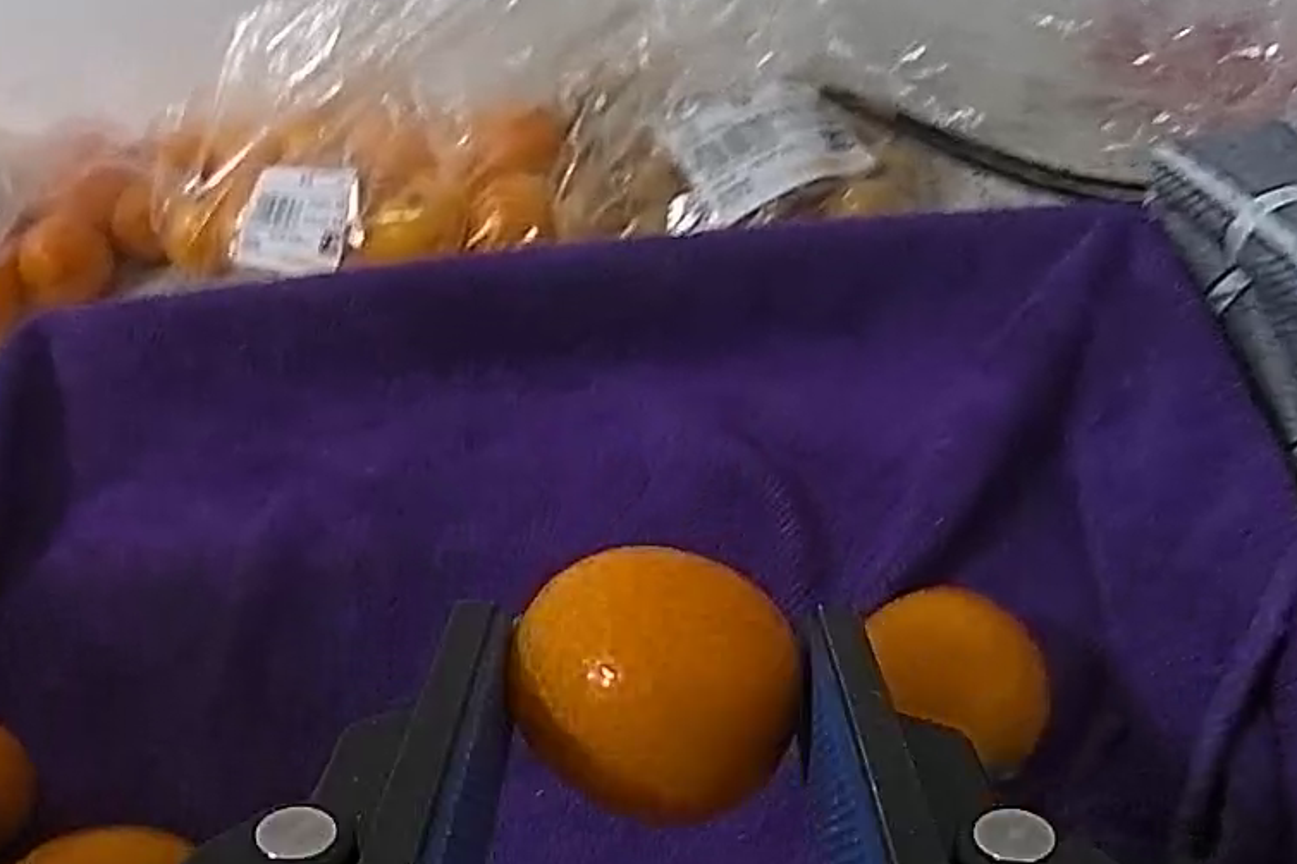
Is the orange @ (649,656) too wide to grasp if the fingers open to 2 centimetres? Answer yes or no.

Yes.

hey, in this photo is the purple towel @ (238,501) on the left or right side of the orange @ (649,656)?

left

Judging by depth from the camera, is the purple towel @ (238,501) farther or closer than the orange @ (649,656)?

farther

